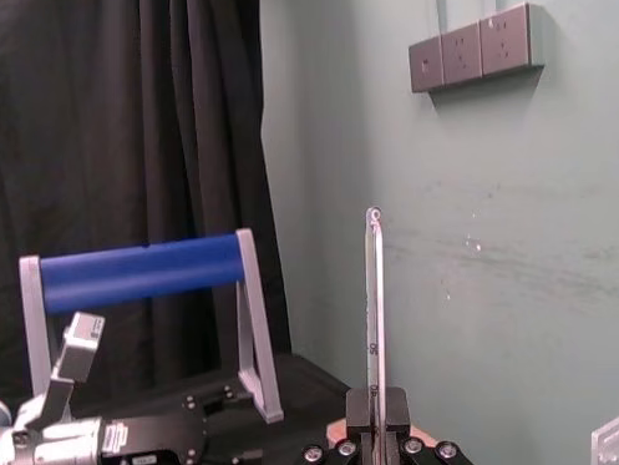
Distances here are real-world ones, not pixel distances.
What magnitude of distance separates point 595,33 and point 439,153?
0.348m

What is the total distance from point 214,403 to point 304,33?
1.034 m

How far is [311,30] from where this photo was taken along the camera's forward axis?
1.253m

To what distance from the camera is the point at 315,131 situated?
131.2cm

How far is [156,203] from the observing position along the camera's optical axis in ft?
3.919

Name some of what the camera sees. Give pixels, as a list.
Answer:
- thermometer [374,332]

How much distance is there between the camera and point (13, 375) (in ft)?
4.250

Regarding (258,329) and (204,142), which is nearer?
(258,329)

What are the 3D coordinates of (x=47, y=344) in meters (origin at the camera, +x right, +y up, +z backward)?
(-0.320, -0.138, -0.625)

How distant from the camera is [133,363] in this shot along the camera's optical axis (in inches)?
49.86

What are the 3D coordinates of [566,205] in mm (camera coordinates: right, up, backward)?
(381, 41, -700)

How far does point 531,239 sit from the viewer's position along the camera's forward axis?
76.3cm

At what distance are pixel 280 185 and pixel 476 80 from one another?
85.2 centimetres

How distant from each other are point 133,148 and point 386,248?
0.668m

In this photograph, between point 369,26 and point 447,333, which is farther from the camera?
point 369,26

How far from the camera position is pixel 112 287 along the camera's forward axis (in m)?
0.668

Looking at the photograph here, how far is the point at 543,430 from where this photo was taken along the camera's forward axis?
0.801 meters

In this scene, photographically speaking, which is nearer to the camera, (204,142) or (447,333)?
(447,333)
